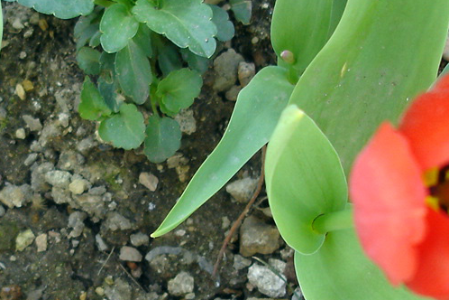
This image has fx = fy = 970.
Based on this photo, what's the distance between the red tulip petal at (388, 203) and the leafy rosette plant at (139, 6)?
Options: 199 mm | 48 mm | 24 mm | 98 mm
199 mm
